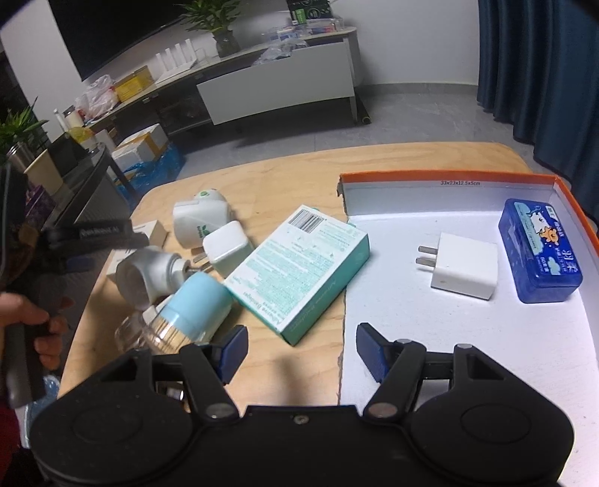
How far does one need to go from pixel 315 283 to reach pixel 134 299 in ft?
0.589

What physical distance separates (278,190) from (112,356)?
266mm

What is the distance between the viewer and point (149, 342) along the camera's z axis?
0.609 ft

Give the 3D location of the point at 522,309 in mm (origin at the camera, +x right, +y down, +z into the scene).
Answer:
(173, 36, 166)

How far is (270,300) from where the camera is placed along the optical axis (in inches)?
7.66

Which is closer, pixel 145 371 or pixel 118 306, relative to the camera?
pixel 145 371

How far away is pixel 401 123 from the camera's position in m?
1.095

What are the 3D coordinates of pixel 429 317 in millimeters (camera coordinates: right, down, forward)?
(94, 39, 187)

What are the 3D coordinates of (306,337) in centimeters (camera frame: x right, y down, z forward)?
(0.3, 5.5, 20.4)

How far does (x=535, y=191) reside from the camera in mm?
192

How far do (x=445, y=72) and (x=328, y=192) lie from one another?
4.967 feet

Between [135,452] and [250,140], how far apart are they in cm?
140.0

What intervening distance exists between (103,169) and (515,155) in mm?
784

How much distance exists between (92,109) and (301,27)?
3.800 feet

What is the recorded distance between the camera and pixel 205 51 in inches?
43.26

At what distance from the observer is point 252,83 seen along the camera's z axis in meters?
0.906

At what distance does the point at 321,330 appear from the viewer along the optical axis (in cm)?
20.5

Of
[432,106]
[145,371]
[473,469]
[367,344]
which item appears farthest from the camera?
[432,106]

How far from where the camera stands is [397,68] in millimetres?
1186

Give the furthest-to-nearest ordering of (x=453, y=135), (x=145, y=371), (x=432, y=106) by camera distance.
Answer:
(x=432, y=106), (x=453, y=135), (x=145, y=371)

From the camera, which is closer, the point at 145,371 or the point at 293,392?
the point at 145,371

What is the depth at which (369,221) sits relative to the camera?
25.5 cm

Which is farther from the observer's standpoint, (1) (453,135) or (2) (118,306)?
(1) (453,135)
